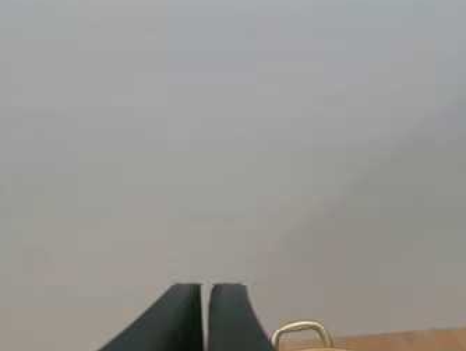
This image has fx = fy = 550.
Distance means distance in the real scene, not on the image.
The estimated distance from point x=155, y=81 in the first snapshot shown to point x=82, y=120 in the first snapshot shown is 76mm.
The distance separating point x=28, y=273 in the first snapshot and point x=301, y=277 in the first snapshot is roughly 276mm.
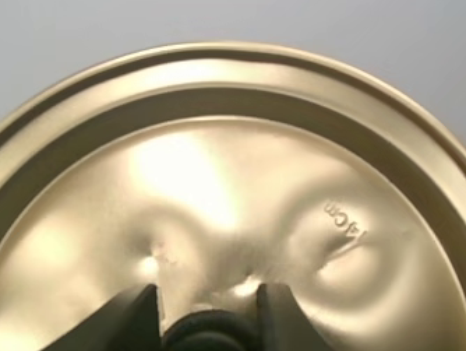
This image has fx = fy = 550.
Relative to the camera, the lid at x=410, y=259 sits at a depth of 143mm.
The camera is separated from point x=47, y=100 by 151mm.
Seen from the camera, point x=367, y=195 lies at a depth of 146mm.
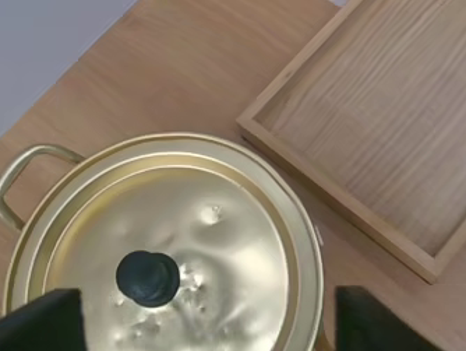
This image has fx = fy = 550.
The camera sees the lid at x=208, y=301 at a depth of 275mm.
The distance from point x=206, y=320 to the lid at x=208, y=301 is 10mm.
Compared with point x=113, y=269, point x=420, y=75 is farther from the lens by 72mm.
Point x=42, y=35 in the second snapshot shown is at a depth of 431mm.
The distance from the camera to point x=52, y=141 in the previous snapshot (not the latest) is 150mm.
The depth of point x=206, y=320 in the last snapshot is 272mm.
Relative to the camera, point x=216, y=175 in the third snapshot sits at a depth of 303mm.
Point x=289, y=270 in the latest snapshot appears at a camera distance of 276mm.
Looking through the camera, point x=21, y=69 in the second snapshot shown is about 432mm away.
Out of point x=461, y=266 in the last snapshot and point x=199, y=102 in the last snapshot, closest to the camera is point x=461, y=266 in the last snapshot.
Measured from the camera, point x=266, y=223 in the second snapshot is 147mm away.
